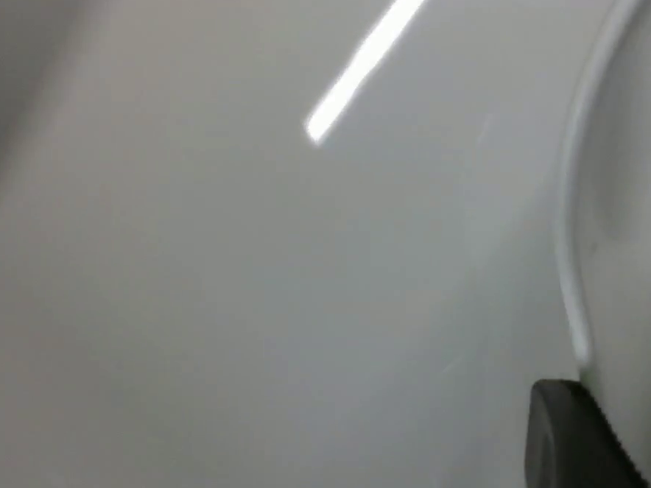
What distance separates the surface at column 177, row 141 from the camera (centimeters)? 17.2
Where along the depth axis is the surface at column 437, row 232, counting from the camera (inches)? 6.7
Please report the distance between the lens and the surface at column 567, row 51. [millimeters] 157
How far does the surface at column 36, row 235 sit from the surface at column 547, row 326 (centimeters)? 13.6
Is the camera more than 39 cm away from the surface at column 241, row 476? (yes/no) no
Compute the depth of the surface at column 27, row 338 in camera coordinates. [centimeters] 18.5
